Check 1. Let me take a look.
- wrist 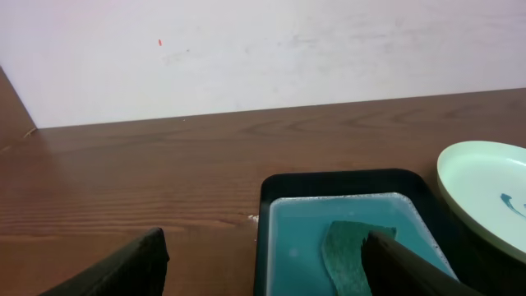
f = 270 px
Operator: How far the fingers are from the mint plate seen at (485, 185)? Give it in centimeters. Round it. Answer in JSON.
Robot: {"result_cm": 33}
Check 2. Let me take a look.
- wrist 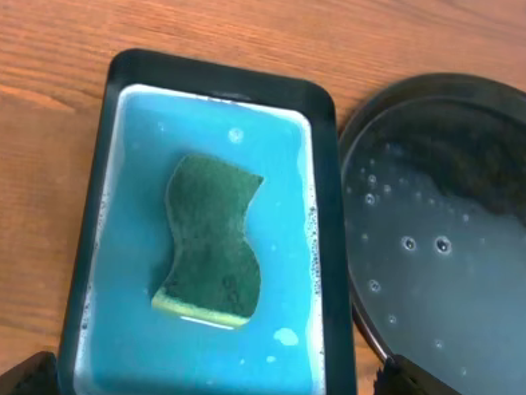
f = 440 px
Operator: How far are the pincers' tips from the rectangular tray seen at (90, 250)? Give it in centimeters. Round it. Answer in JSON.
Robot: {"result_cm": 23}
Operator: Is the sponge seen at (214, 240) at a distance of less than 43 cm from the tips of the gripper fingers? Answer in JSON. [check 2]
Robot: {"result": true}
